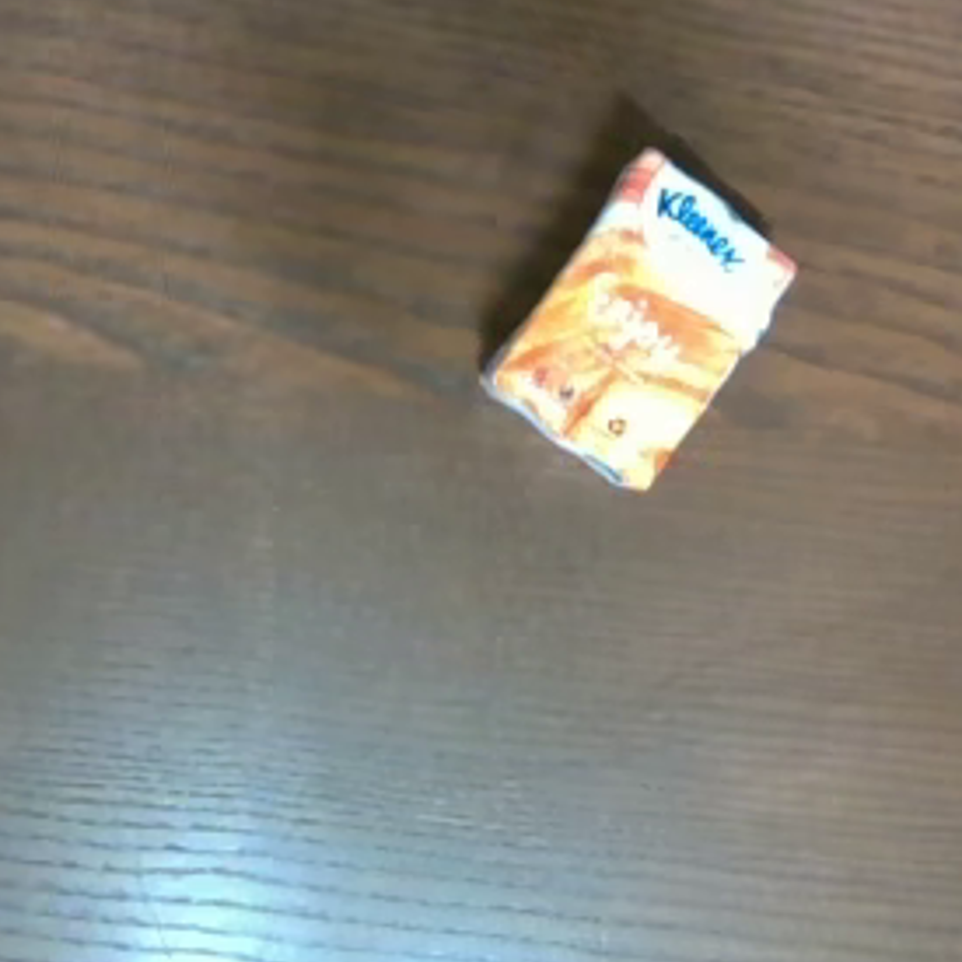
estimated width of the packet at (x=641, y=330)	50 mm
the packet at (x=641, y=330) longest visible dimension	76 mm
sensor-to-packet at (x=641, y=330) distance	289 mm
